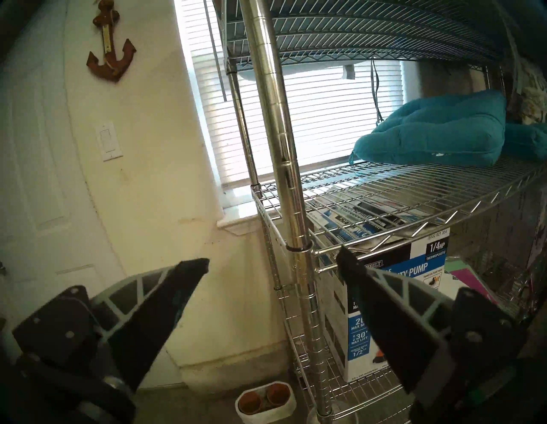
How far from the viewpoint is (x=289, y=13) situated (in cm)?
33.0

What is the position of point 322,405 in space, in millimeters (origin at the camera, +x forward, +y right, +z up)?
(313, 92, -355)

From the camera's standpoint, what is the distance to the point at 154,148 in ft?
2.004

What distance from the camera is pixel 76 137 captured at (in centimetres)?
55.5

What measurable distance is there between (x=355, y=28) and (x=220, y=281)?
86.8 centimetres

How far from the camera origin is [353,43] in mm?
492

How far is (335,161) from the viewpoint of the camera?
0.826 meters

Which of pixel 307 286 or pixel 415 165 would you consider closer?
pixel 307 286

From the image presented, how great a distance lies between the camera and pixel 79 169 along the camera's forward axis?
1.971 feet

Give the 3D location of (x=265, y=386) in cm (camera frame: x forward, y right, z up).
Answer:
(81.6, -2.4, -79.2)

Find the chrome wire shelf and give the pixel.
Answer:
(284, 147)

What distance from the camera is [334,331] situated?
38.4cm

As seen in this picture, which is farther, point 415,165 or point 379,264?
point 415,165

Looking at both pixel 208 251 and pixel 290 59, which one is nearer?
pixel 290 59

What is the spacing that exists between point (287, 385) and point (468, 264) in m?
0.850

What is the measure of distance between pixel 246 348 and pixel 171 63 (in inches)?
44.30

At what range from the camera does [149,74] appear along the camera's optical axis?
55.1 cm

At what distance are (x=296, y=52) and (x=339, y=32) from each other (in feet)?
0.432
